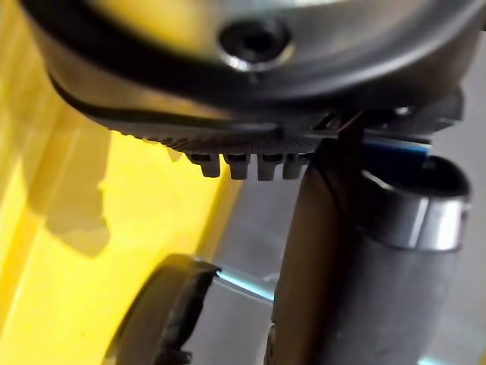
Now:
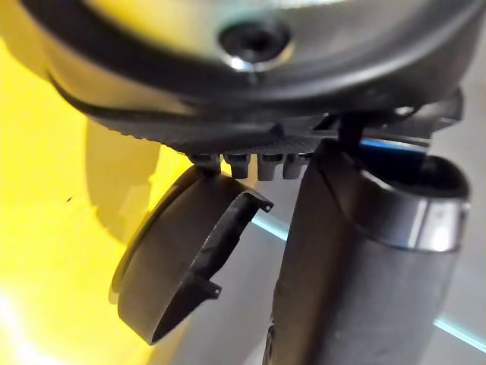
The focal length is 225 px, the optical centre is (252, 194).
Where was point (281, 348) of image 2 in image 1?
on the gripper
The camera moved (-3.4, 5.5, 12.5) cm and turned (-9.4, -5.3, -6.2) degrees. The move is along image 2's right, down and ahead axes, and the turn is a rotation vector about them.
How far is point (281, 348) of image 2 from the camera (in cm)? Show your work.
In image 1: it moves with the camera, so can't triangulate
Depth ≈ 7.5 cm
